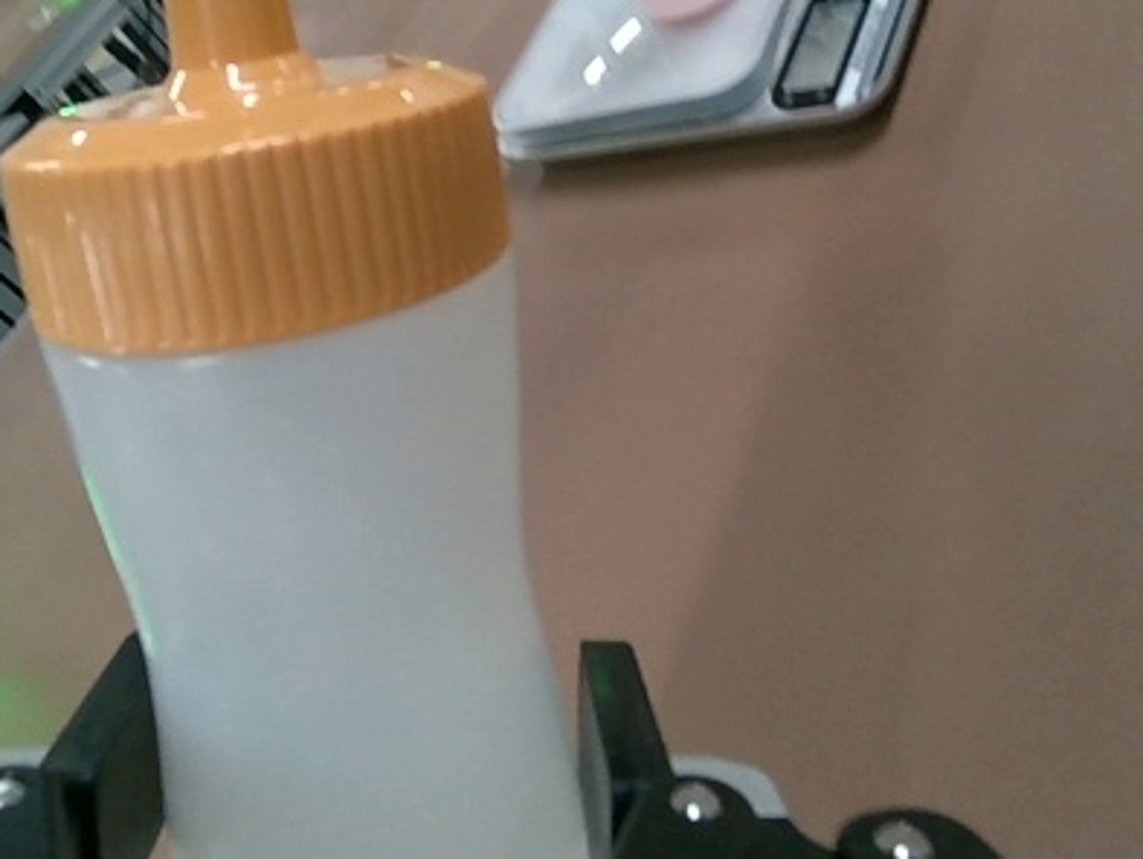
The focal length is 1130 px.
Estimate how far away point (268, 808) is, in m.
0.115
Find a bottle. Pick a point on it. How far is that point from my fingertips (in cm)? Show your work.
Where the fingertips would meet: pixel (385, 695), depth ~ 16.4 cm
Bottle: pixel (311, 512), depth ~ 10.4 cm
Forward = object depth - fingertip depth = 10.4 - 16.4 = -6.0 cm
Right of the fingertips ~ -0.3 cm
Down from the fingertips ~ -3.9 cm
Straight-line distance = sqrt(forward**2 + right**2 + down**2) = sqrt((-6.0)**2 + (-0.3)**2 + (-3.9)**2) = 7.2 cm
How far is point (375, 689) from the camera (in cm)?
11.1
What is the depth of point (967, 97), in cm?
44.0
